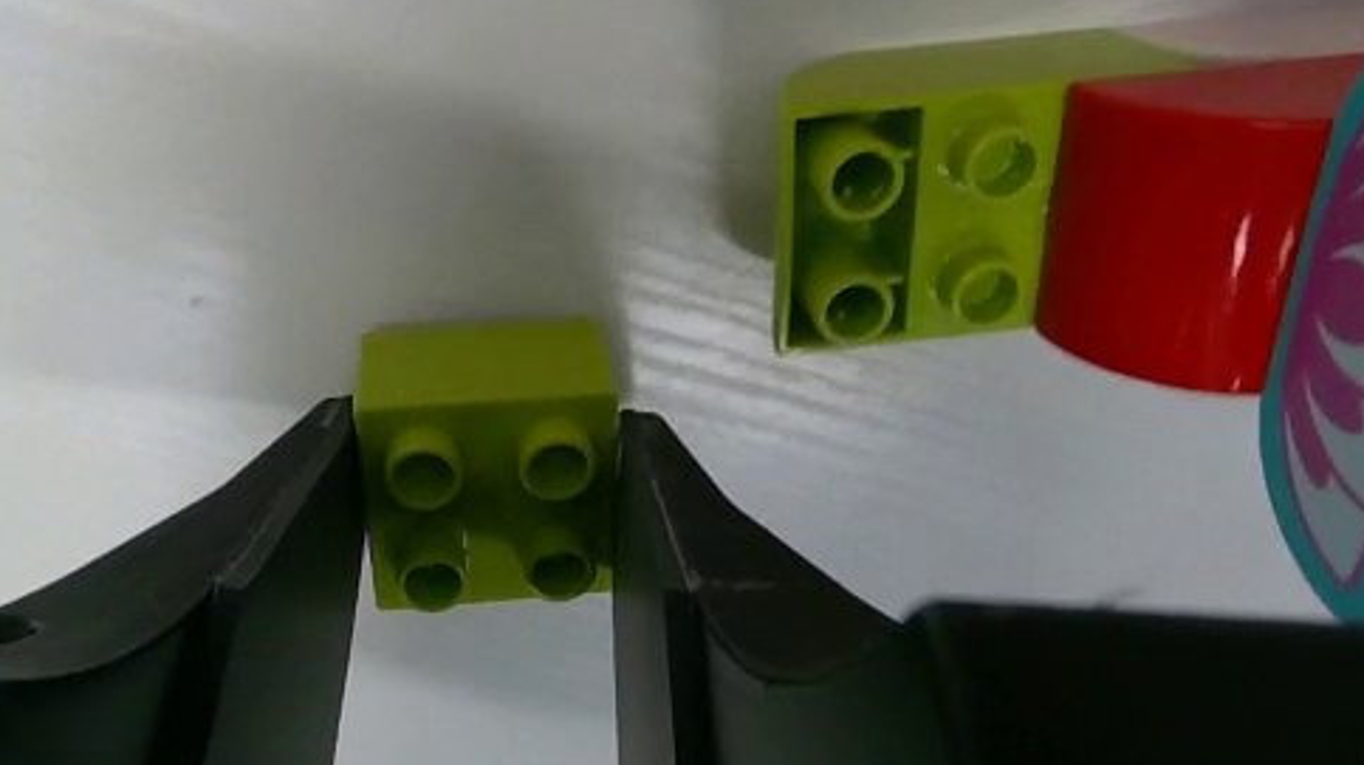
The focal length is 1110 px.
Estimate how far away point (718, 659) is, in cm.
6.9
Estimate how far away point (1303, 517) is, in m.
0.11
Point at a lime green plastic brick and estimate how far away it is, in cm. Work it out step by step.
Location: (484, 419)
Opposite edges: (480, 325), (498, 598)
Size in pixels = √((498 − 480)² + (598 − 325)²) = 274 px
Real size ≈ 3.6 cm
Distance from the camera = focal length × real size / size in pixels = 1110 × 3.6 / 274 = 14.6 cm
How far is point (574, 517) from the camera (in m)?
0.14
